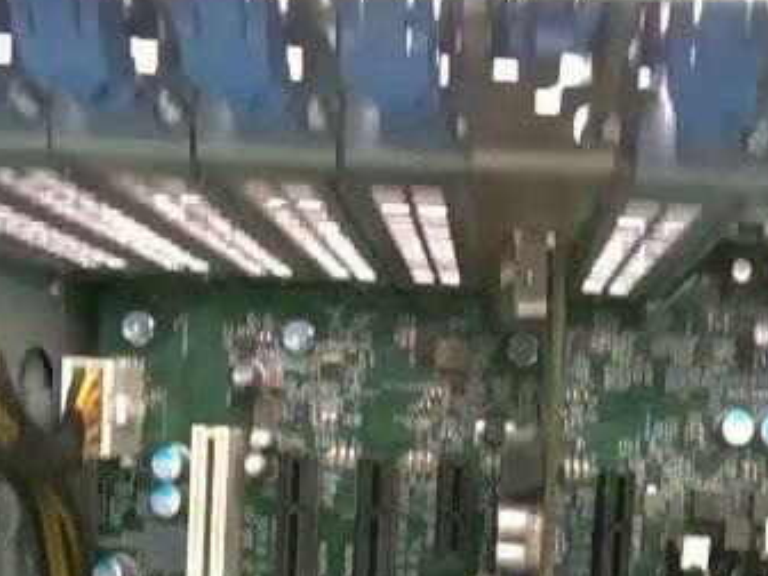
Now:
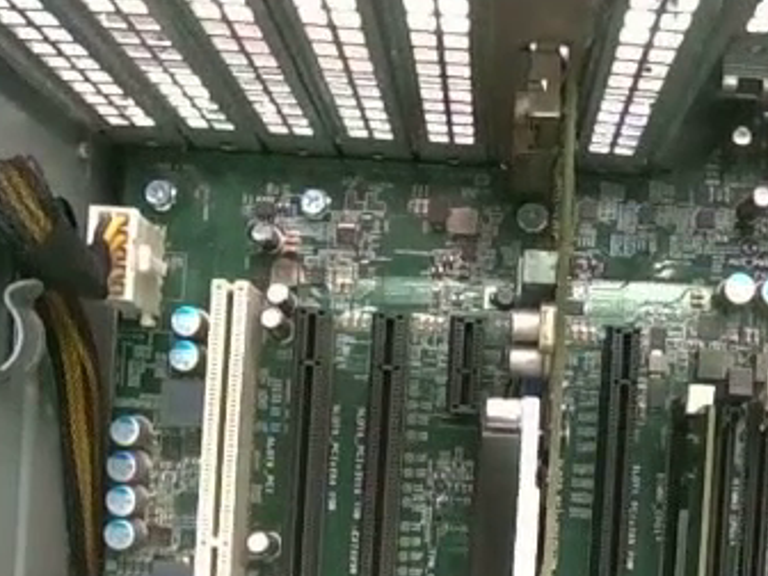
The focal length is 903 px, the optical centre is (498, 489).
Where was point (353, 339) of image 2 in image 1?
[339, 477]
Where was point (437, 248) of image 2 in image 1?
[425, 381]
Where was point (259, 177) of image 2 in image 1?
[240, 305]
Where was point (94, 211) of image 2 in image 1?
[67, 365]
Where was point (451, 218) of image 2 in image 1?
[439, 350]
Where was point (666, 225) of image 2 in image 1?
[662, 355]
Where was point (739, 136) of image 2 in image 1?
[739, 269]
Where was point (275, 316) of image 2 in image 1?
[258, 462]
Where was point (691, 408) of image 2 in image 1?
[686, 561]
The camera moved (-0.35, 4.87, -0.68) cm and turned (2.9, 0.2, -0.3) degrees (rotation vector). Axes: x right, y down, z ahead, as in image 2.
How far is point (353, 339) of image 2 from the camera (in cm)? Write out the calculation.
In image 1: (339, 477)
Lens distortion: small
With the camera's turn undone = (339, 477) rotated by (-2.9, -0.2, 0.3) degrees = (336, 522)
Disparity in y = 522 − 339 = 183 px
Pixels from centre = 522 − 489 = 33 px
Depth = (focal length × move down − pixels from centre × move ahead) / disparity = (903 × 4.87 − 33 × (-0.68)) / 183 = (4397.61 − (-22.44)) / 183 = 4420.05 / 183 = 24.2 cm
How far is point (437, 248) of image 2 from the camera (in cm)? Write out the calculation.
In image 1: (425, 381)
Lens distortion: small
With the camera's turn undone = (425, 381) rotated by (-2.9, -0.2, 0.3) degrees = (423, 427)
Disparity in y = 427 − 248 = 179 px
Pixels from centre = 427 − 489 = -62 px
Depth = (focal length × move down − pixels from centre × move ahead) / disparity = (903 × 4.87 − (-62) × (-0.68)) / 179 = (4397.61 − 42.16) / 179 = 4355.45 / 179 = 24.3 cm
